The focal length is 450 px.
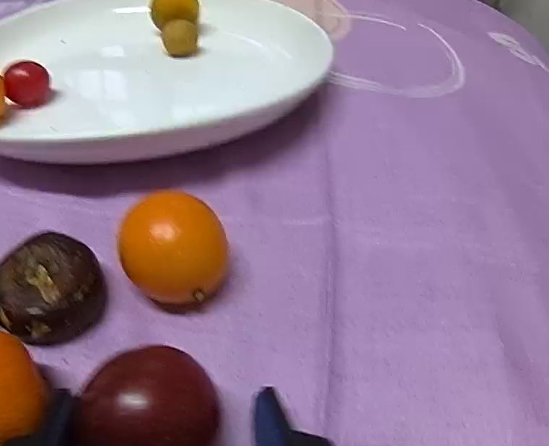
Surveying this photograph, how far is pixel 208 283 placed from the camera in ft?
0.472

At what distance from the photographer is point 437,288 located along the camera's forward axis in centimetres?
17.0

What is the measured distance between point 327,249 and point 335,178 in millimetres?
46

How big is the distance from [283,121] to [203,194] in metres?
0.073

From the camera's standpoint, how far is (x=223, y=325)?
150 millimetres

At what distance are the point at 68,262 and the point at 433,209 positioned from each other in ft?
0.528

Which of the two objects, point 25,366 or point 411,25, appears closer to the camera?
point 25,366

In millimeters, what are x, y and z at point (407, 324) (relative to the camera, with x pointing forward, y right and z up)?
(157, 50, -35)

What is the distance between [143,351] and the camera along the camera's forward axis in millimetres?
104

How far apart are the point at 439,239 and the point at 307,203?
0.062m

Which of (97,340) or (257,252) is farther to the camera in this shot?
(257,252)

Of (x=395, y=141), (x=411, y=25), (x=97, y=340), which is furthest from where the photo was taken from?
(x=411, y=25)

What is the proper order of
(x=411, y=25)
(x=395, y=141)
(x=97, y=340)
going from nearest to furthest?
(x=97, y=340) < (x=395, y=141) < (x=411, y=25)

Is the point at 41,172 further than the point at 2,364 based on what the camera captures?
Yes

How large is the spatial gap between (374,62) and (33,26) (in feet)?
0.873

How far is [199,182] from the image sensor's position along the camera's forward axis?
0.204m

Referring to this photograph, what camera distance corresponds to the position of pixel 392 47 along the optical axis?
0.330 metres

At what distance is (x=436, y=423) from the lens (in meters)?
0.130

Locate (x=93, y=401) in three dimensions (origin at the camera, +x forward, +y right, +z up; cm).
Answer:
(9.4, -4.2, -4.3)

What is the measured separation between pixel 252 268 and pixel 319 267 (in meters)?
0.026

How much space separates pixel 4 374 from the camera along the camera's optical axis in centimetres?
8.9

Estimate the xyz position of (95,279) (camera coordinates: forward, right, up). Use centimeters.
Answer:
(14.0, -6.0, -1.9)

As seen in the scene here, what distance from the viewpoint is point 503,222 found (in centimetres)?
20.3
